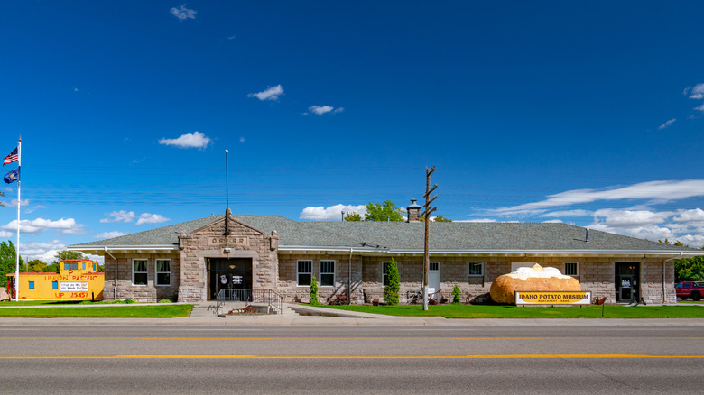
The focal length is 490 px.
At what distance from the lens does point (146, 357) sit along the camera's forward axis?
1066 cm

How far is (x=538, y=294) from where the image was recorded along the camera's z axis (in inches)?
1065

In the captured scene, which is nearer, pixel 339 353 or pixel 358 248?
pixel 339 353

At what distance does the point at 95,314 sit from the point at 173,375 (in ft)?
46.9

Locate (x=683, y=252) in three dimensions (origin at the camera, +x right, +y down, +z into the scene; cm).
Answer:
(1980, 331, 2895)

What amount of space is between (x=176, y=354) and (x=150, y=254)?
733 inches

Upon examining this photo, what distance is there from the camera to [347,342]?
13.3m

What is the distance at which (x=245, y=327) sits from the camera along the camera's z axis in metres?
17.4

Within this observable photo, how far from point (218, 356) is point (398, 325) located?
928 centimetres

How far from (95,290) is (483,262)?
24875mm

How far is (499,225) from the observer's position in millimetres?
36344

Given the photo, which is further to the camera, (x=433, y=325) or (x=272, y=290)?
(x=272, y=290)

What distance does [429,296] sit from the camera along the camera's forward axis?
2942cm

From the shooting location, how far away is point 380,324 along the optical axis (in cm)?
1878

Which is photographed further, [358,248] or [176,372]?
[358,248]

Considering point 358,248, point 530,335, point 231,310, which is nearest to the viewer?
point 530,335

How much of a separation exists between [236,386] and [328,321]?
11.7 m

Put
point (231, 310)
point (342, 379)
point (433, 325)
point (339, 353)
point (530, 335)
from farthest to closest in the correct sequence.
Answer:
point (231, 310)
point (433, 325)
point (530, 335)
point (339, 353)
point (342, 379)

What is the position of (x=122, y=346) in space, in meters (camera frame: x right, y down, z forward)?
(-5.80, 3.77, 12.24)

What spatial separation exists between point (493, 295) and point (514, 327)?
11391 mm

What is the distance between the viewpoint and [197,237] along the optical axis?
1063 inches

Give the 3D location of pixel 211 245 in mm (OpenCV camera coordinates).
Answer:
(-7790, 2680, 26922)

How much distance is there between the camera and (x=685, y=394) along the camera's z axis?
7980mm
